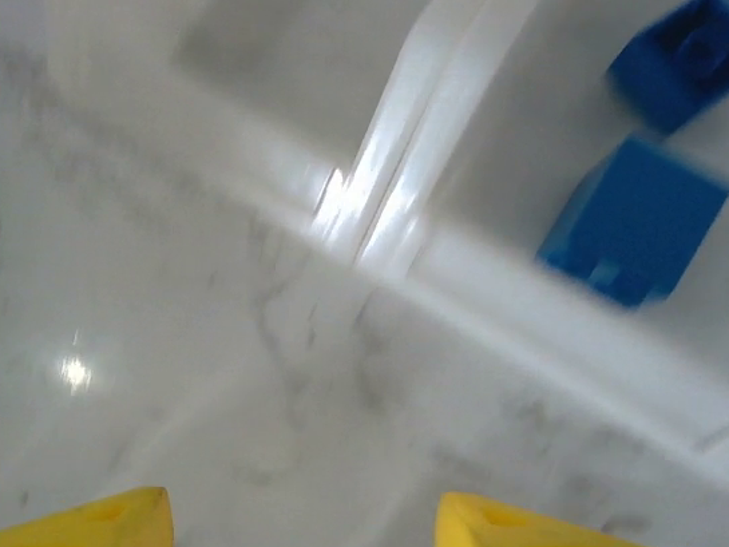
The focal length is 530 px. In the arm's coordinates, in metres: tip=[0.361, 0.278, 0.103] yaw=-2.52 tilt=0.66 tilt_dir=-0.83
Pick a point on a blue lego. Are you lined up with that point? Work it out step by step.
Blue lego: pixel (632, 226)
Spot straight below the gripper: (329, 478)
Gap right in the picture ≈ 0.088 m
Gap up in the picture ≈ 0.071 m
Picture right, in the arm's axes = (cos(yaw), sin(yaw)) = (cos(-2.52), sin(-2.52)) = (-0.813, -0.582)
Picture up, in the arm's axes = (-sin(yaw), cos(yaw)) = (0.582, -0.813)
Move = gap right × picture right + gap up × picture up = 0.088 × (-0.813, -0.582) + 0.071 × (0.582, -0.813) = (-0.030, -0.109) m
New position = tip + move = (0.361, 0.278) + (-0.030, -0.109) = (0.331, 0.169) m
Distance to move = √((-0.030)² + (-0.109)²) = 0.113 m
Lined up (within 0.02 m)? 0.113 ≥ 0.02, so no
